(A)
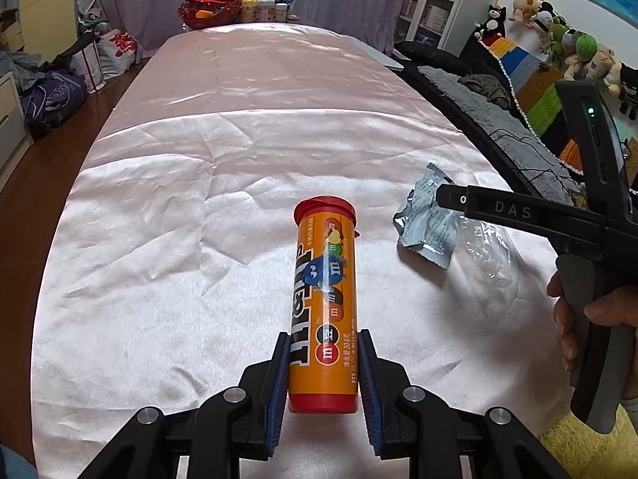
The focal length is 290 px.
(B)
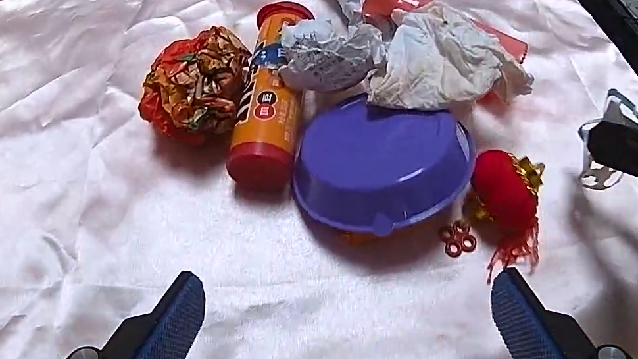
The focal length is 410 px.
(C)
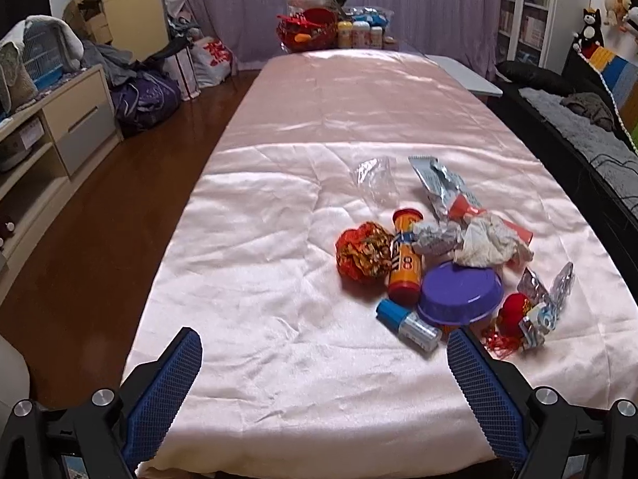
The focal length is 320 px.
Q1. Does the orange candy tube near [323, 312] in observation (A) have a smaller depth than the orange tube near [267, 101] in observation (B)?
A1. yep

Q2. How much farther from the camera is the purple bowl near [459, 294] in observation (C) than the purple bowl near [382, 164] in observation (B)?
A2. 8.8 centimetres

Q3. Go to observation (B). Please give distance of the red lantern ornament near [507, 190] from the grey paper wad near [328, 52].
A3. 9.2 centimetres

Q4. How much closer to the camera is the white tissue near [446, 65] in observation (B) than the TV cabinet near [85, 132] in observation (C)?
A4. 99.8 centimetres

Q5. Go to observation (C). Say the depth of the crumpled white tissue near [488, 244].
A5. 25.1 centimetres

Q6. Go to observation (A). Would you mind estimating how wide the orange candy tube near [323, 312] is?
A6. 2.6 centimetres

